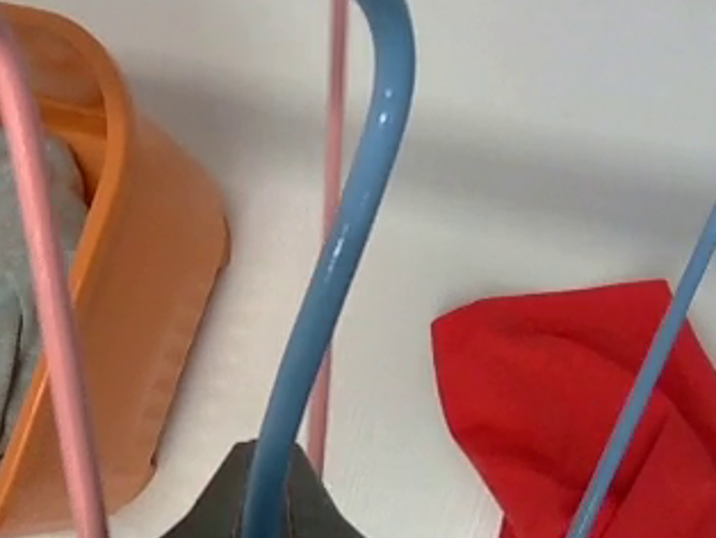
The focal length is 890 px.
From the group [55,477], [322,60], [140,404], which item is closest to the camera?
[55,477]

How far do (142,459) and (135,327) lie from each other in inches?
3.86

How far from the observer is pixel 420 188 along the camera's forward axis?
0.523 metres

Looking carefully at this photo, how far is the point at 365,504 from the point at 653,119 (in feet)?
0.843

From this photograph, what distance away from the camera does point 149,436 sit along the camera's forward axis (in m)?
0.493

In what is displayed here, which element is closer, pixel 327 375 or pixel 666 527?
pixel 666 527

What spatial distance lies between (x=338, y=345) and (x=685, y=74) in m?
0.234

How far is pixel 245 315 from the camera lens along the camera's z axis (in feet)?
1.755

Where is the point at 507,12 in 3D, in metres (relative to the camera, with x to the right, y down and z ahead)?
(0.083, -0.145, 0.536)

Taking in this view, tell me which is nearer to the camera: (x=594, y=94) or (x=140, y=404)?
(x=140, y=404)

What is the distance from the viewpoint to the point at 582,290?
46.9 cm

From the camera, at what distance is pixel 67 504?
1.413 ft

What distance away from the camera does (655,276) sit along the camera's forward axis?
1.555 feet

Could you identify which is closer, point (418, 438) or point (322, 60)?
point (418, 438)

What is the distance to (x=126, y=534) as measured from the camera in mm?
521

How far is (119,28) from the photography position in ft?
2.018

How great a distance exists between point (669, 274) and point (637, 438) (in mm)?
93

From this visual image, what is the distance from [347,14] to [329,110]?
0.059 meters

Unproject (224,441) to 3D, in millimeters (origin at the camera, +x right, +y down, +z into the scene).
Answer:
(-80, 103, 518)

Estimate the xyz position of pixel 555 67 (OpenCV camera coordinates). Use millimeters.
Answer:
(107, -110, 519)

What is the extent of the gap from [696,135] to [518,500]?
8.31 inches

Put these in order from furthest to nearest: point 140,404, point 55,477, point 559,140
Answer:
point 559,140 → point 140,404 → point 55,477

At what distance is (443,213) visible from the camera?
515 millimetres
